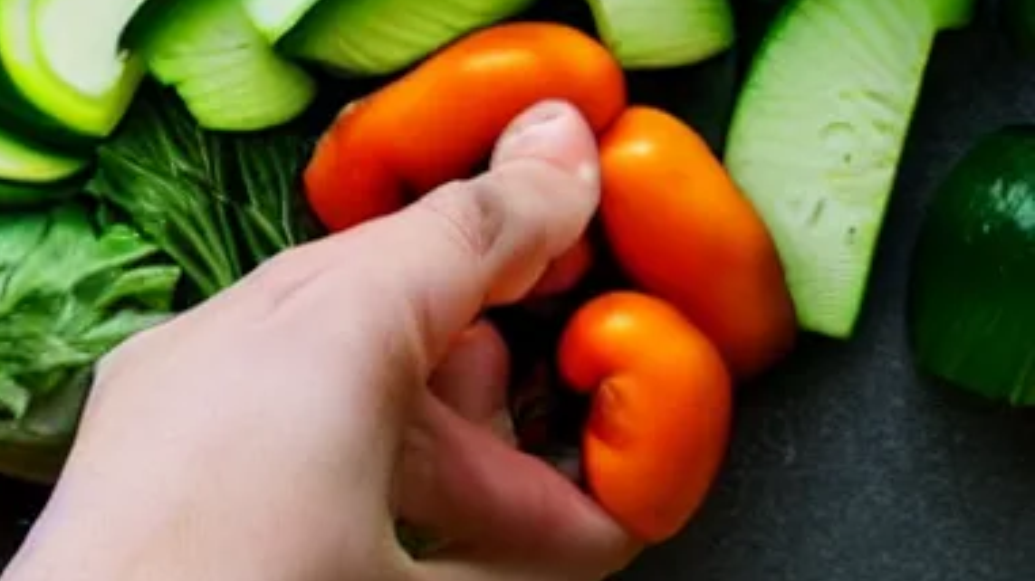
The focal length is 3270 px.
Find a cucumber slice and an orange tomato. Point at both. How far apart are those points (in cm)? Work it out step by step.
Cucumber slice: pixel (846, 104), depth ~ 77.5 cm
Orange tomato: pixel (455, 118), depth ~ 76.1 cm
Offset across the image ~ 9.3 cm
Depth offset = 77.5 - 76.1 = 1.4 cm
Distance = sqrt(offset across the image**2 + depth offset**2) = sqrt(9.3**2 + 1.4**2) = 9.4 cm
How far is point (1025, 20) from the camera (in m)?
0.77
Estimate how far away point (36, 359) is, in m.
0.76
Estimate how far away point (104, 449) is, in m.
0.62
